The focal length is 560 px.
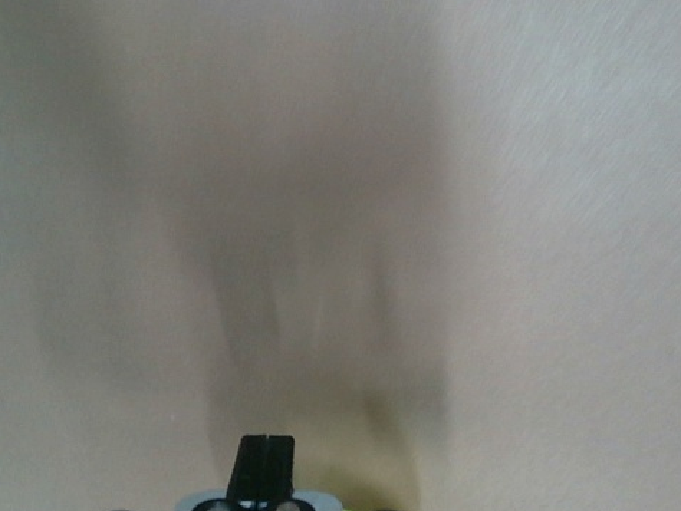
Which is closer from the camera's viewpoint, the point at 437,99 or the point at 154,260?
the point at 437,99

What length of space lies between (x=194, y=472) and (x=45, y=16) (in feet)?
0.48

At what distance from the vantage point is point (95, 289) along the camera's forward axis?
16.8cm

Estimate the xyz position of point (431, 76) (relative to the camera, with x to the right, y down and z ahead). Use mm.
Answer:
(22, -44, 138)

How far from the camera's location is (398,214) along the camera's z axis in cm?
15.0

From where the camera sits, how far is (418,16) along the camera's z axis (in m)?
0.14

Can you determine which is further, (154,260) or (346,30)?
(154,260)

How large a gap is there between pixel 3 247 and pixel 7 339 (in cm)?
3.3

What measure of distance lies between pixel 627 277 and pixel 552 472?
6.3cm

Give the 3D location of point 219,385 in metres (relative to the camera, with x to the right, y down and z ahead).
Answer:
(-0.038, 0.041, 0.172)

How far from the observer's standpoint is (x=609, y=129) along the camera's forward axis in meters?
0.14

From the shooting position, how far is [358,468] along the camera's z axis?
17.7cm

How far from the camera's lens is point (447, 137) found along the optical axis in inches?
5.59

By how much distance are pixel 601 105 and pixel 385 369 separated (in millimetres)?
89

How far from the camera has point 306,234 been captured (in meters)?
0.15

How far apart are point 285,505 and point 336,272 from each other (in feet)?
0.21

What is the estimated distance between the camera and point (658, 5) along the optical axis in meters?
0.13

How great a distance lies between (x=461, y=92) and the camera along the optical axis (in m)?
0.14

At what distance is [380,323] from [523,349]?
0.04m

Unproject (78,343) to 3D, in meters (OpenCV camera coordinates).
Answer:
(-0.085, 0.029, 0.175)
